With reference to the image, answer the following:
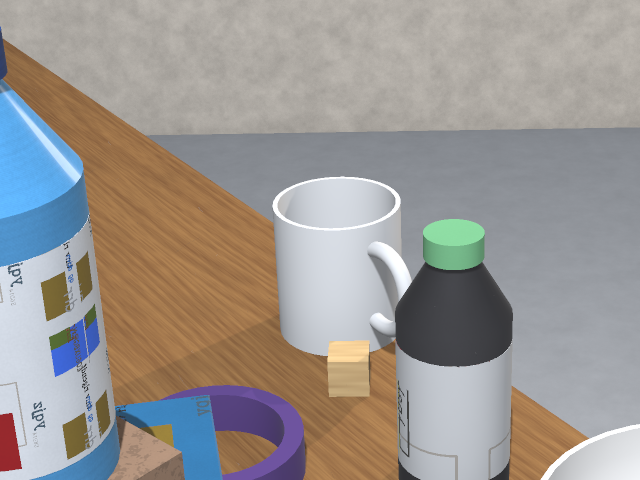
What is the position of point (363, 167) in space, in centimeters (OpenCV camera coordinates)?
(11.2, -18.6, 347.9)

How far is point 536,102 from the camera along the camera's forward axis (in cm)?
363.1

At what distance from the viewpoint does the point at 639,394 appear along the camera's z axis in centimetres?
248.1

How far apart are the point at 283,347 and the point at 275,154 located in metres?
2.75

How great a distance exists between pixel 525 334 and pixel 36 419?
2.33 meters

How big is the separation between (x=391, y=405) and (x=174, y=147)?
9.593 ft

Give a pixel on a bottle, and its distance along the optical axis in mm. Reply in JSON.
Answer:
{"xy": [453, 362], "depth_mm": 658}

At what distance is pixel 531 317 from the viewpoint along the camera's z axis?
2.75m

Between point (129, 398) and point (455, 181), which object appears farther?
point (455, 181)

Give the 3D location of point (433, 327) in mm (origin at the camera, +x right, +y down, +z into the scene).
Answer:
(55, 42, 655)

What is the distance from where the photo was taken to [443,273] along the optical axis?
2.150 feet

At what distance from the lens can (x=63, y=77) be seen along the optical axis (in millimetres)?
3686

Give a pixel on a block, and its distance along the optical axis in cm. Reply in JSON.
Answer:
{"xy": [349, 369], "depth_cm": 78.8}

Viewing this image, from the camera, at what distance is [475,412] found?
67.1 cm

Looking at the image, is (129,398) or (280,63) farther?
(280,63)

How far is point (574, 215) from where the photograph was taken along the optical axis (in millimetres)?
3170

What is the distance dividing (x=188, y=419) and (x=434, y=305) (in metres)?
0.14

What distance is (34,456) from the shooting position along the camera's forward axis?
1.375ft

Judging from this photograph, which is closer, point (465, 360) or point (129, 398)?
point (465, 360)
